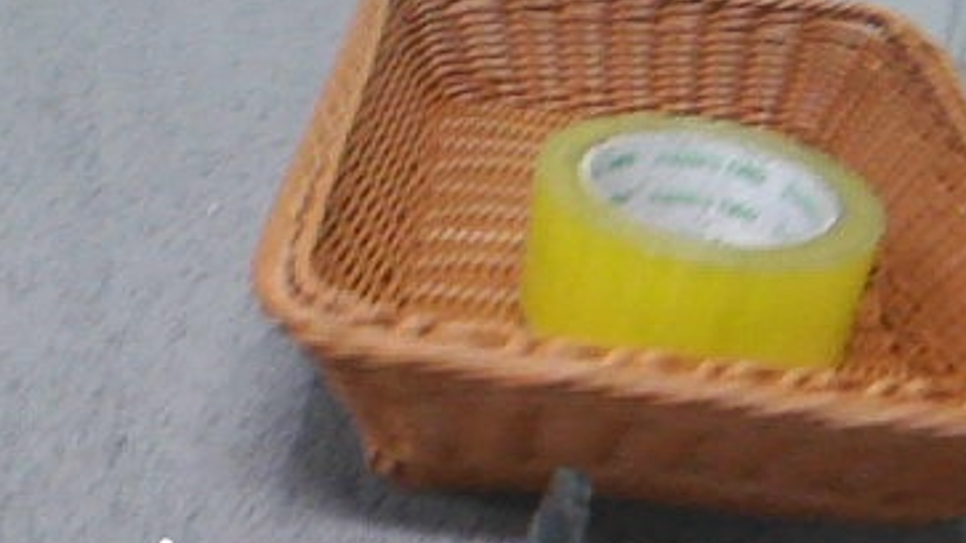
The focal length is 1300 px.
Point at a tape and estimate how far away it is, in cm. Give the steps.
Pixel: (719, 264)
Edges: (532, 217), (873, 256)
Size in the image = sqrt((873 - 532)^2 + (256 - 217)^2) = 343 px
Actual size ≈ 10.3 cm
Distance from the camera = focal length * actual size / size in the image = 1300 * 10.3 / 343 = 39.0 cm
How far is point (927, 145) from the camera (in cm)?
50.6
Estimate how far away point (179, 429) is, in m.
0.376
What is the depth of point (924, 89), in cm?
53.1
